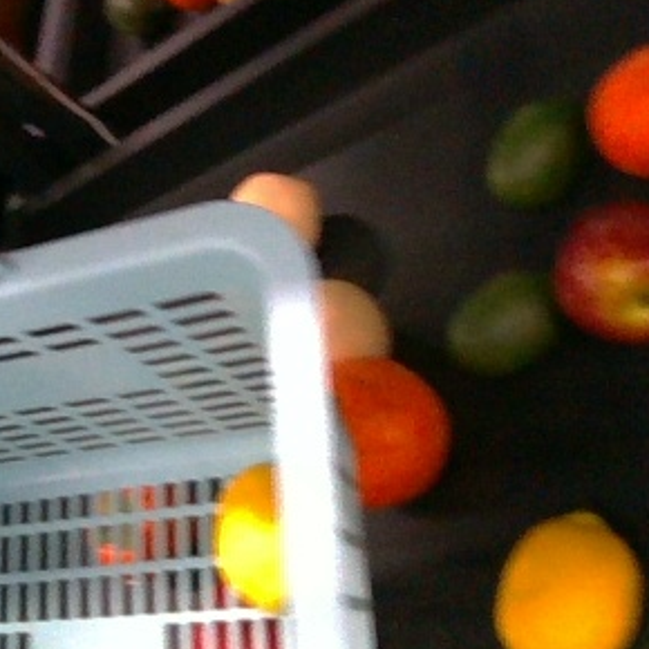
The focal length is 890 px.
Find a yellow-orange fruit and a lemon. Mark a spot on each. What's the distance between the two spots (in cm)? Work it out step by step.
Yellow-orange fruit: at (571, 596), depth: about 45.0 cm
Lemon: at (254, 535), depth: about 44.6 cm
Difference across the image: about 16.5 cm
Depth difference = 45.0 - 44.6 = 0.4 cm
Total distance = sqrt(difference across the image^2 + depth difference^2) = sqrt(16.5^2 + 0.4^2) = 16.5 cm
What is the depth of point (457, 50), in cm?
75.0
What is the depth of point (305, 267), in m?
0.292
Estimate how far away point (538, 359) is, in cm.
56.5
